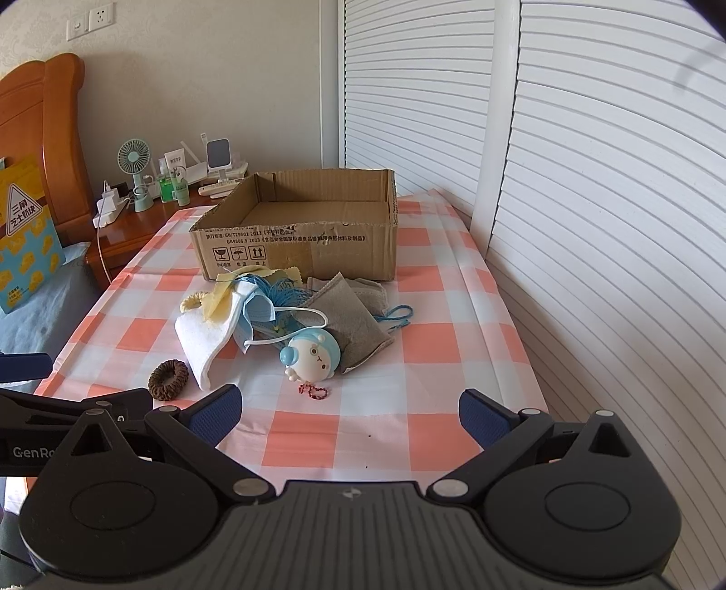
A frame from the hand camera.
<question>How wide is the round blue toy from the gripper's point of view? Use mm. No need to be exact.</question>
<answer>47</answer>
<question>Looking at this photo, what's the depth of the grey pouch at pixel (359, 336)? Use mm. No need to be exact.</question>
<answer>301</answer>
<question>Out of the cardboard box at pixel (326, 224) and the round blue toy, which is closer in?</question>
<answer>round blue toy</answer>
